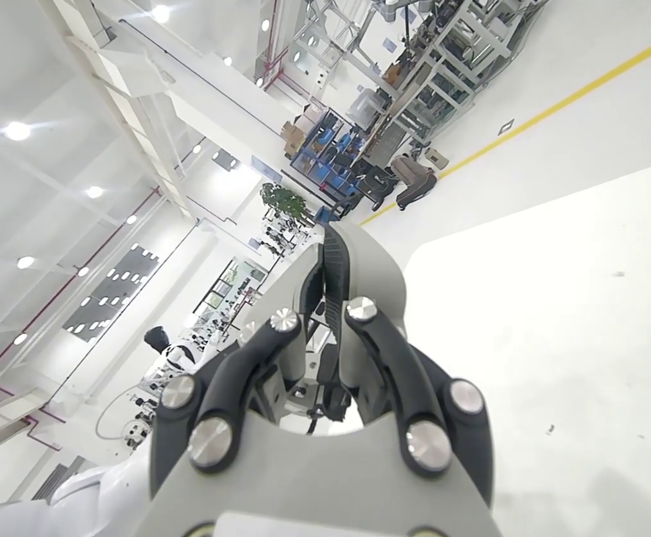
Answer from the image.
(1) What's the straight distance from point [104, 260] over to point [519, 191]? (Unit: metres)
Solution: 7.62
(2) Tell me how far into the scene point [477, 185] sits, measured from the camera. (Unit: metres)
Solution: 2.13
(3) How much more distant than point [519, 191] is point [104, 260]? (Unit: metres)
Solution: 4.57
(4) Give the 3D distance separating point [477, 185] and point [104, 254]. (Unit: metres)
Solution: 7.37
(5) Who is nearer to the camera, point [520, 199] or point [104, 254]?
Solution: point [520, 199]
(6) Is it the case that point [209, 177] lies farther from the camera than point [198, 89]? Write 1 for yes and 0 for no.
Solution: 1
